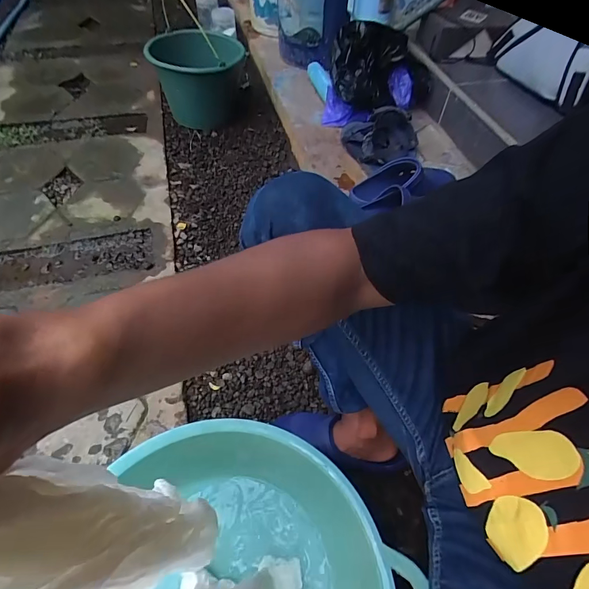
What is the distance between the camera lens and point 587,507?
24.7 centimetres

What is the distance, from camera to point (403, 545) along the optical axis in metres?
0.57

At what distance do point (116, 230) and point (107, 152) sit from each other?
0.33m

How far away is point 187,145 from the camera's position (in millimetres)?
1147

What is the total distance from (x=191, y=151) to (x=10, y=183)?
49.9 centimetres

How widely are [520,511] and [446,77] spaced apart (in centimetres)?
109.1

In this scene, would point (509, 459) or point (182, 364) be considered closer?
point (182, 364)

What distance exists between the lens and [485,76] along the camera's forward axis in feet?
3.32

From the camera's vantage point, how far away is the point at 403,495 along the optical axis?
620mm

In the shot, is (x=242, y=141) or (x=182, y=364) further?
(x=242, y=141)

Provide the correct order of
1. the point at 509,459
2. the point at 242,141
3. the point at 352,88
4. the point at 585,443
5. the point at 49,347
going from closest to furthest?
1. the point at 49,347
2. the point at 585,443
3. the point at 509,459
4. the point at 352,88
5. the point at 242,141

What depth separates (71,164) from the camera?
3.432ft

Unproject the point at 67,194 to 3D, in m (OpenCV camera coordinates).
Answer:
(-0.631, -0.278, 1.015)

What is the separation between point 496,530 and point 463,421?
8.4 cm

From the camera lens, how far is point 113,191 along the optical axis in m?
0.99

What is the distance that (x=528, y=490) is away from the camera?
0.28 metres

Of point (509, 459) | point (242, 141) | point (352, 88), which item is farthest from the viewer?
point (242, 141)

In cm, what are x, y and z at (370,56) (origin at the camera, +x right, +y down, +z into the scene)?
(20.4, -63.8, 97.8)

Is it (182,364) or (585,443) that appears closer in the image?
(182,364)

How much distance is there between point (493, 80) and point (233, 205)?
79.7 centimetres

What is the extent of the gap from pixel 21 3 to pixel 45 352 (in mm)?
2482

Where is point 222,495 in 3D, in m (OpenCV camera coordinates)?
(-0.113, 0.318, 0.578)

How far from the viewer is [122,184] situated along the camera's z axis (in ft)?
3.33
